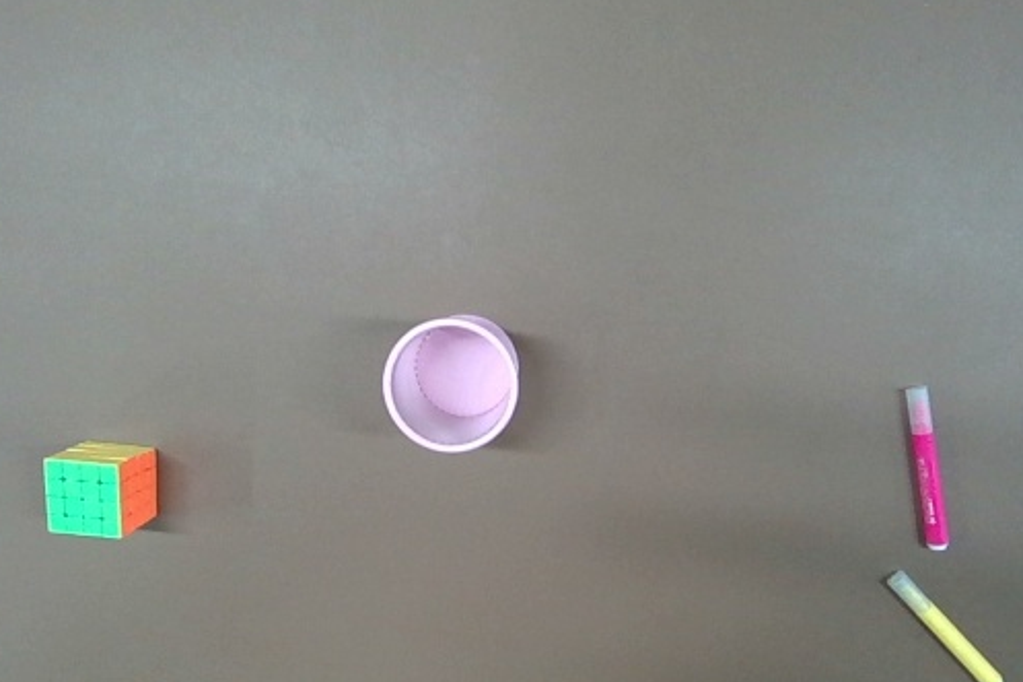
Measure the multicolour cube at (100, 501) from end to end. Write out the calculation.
True size ≈ 7.4 cm
Edges: (100, 444), (100, 536)
Apparent size = 536 - 444 = 92 px
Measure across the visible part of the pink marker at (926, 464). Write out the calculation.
True size ≈ 12.9 cm
Edges: (917, 388), (937, 550)
Apparent size = √((937 - 917)² + (550 - 388)²) = 163 px
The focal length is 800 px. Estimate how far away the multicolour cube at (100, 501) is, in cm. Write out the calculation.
Distance = focal length × true size / apparent size = 800 × 7.4 / 92 = 64.3 cm
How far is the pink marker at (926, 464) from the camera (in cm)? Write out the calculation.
Distance = focal length × true size / apparent size = 800 × 12.9 / 163 = 63.3 cm
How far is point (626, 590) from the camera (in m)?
0.654
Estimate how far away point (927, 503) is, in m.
0.617
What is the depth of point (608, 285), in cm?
60.1
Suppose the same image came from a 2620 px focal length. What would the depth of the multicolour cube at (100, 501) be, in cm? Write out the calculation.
Distance = focal length × true size / apparent size = 2620 × 7.4 / 92 = 210.7 cm
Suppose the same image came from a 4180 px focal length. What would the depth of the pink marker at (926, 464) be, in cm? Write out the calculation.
Distance = focal length × true size / apparent size = 4180 × 12.9 / 163 = 330.8 cm
